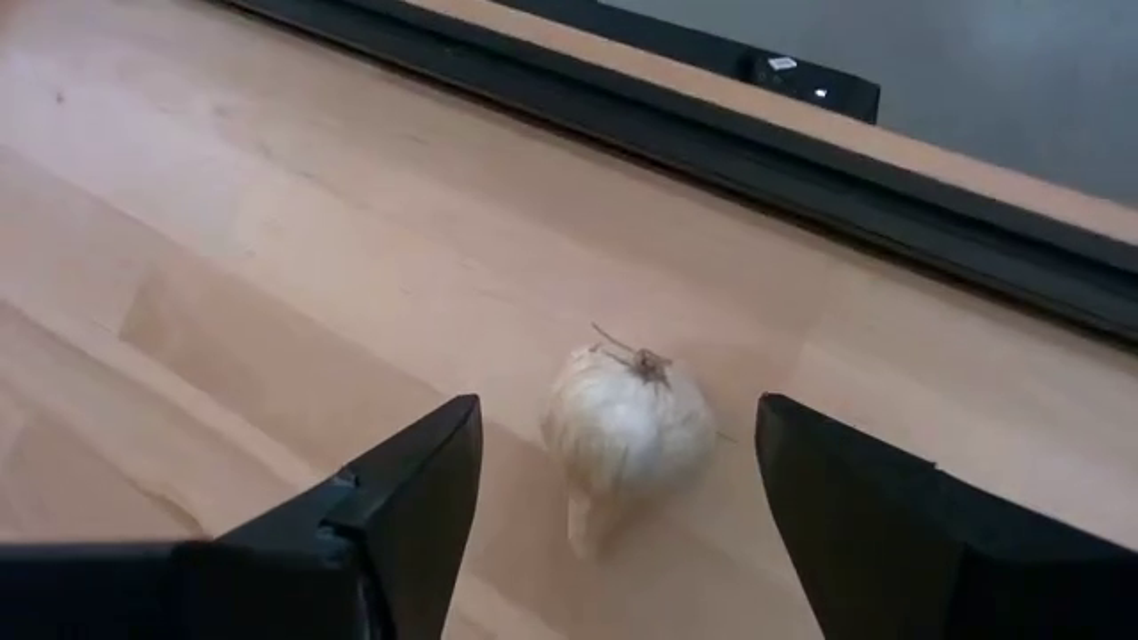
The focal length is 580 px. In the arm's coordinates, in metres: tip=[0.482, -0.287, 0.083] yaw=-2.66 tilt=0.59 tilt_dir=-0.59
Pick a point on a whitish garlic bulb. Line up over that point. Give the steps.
Whitish garlic bulb: at (626, 436)
Going straight down, the gripper lands at: (657, 420)
Gap right in the image: about -0.008 m
Gap up in the image: about -0.004 m
Image right, in the arm's axes = (cos(yaw), sin(yaw)) = (cos(-2.66), sin(-2.66)) = (-0.886, -0.463)
Image up, in the arm's axes = (-sin(yaw), cos(yaw)) = (0.463, -0.886)
Move = gap right * image right + gap up * image up = -0.008 * (-0.886, -0.463) + (-0.004) * (0.463, -0.886) = (0.005, 0.007) m
Target = tip + move = (0.482, -0.287) + (0.005, 0.007) = (0.487, -0.280) m
Length of the move = sqrt(0.005^2 + 0.007^2) = 0.009 m
Lined up already (within 0.02 m)? 0.009 < 0.02, so yes
